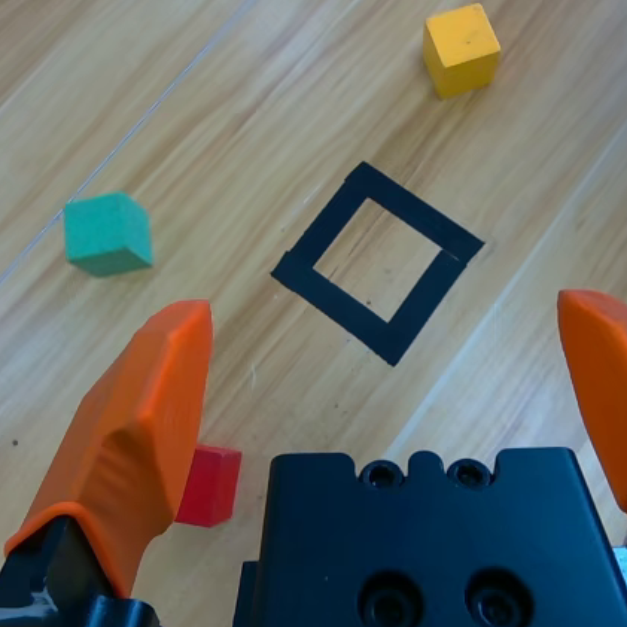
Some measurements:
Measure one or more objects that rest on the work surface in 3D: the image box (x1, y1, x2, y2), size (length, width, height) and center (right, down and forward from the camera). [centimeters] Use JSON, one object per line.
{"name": "green cube", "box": [64, 192, 153, 277], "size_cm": [4.6, 4.4, 4.0], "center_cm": [-13.2, -4.8, 39.6]}
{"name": "yellow cube", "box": [423, 3, 500, 98], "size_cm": [4.5, 4.4, 3.9], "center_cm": [9.8, -17.5, 38.9]}

